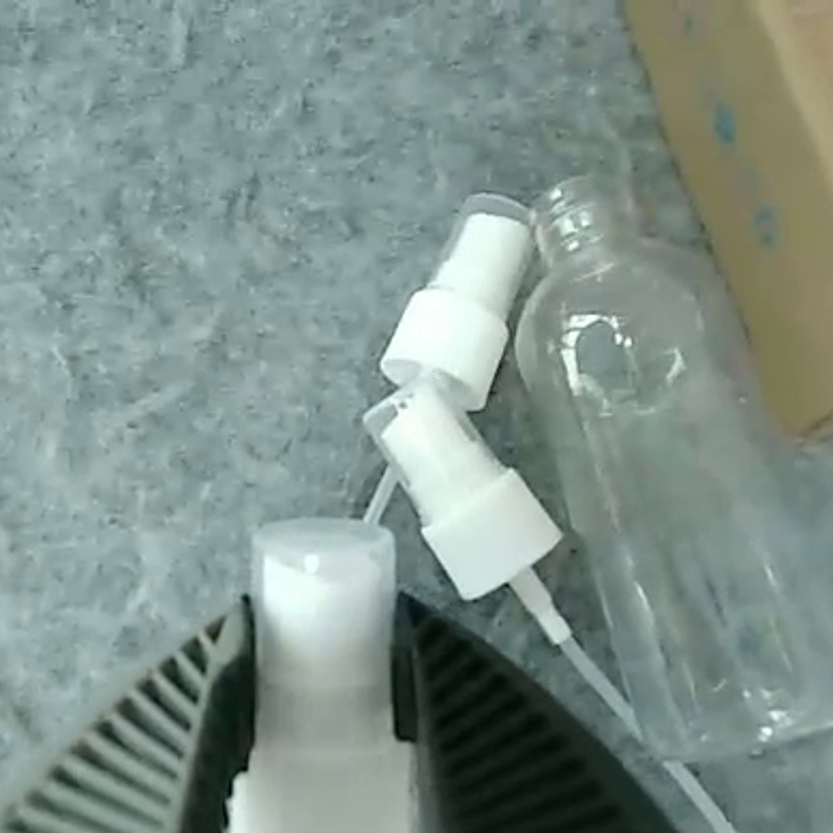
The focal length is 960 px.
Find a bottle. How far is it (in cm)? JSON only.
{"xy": [737, 647], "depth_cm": 19.5}
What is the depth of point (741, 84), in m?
0.19
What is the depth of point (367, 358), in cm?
21.7
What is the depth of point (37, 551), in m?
0.21
